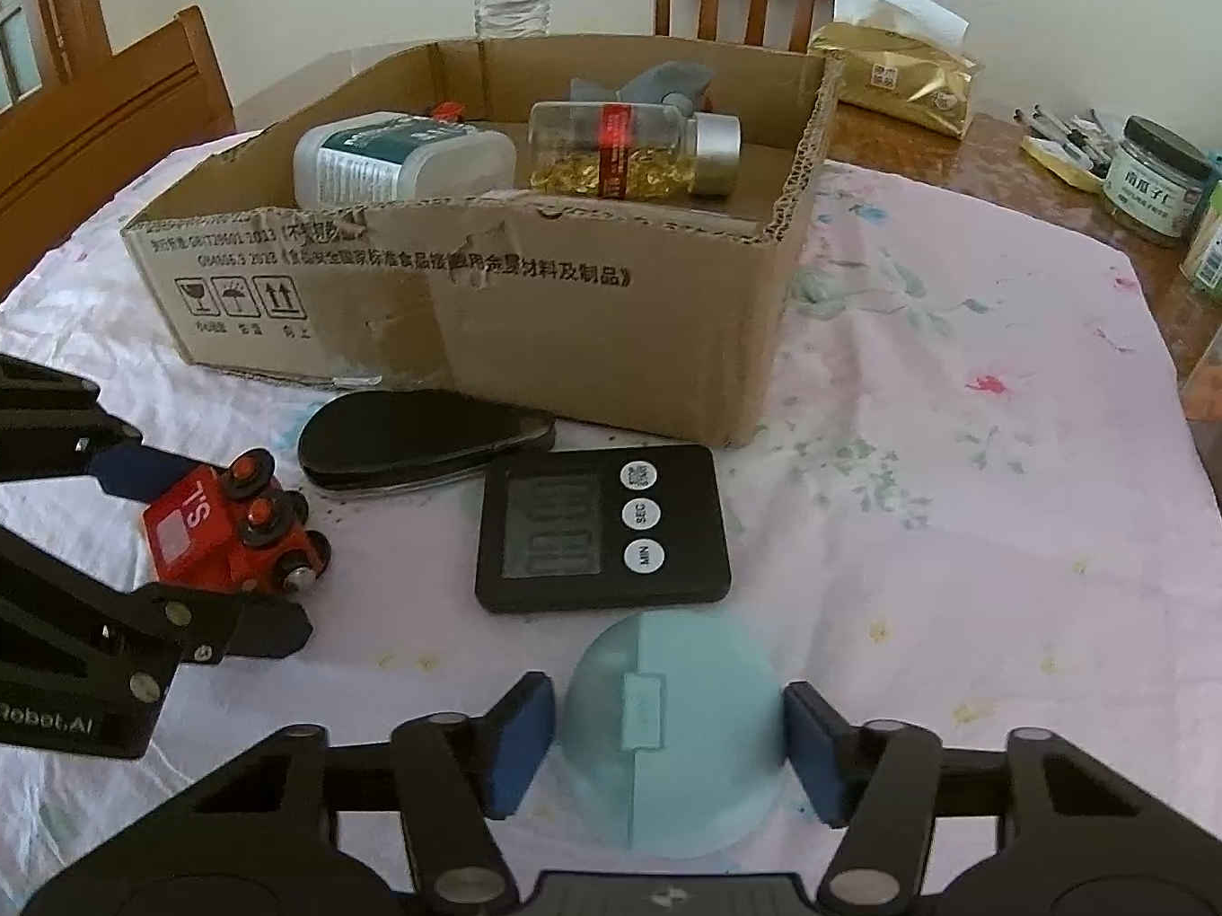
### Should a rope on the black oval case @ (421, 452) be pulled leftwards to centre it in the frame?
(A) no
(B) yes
(A)

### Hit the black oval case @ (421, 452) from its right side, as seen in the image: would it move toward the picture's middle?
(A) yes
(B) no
(B)

